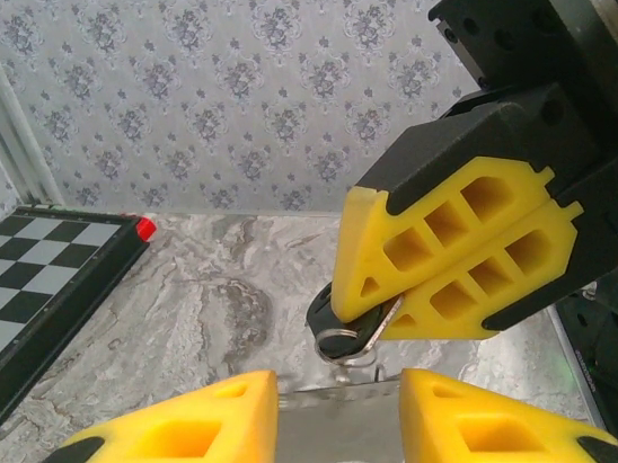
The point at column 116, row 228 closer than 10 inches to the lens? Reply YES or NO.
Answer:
NO
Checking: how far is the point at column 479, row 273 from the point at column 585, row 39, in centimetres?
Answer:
Close to 6.1 centimetres.
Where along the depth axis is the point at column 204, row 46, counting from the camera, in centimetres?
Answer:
58.1 centimetres, roughly.
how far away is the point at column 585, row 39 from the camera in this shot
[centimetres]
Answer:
Close to 9.2 centimetres.
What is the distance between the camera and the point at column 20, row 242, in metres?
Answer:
Close to 0.532 metres.
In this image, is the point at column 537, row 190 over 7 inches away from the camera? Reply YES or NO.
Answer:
NO
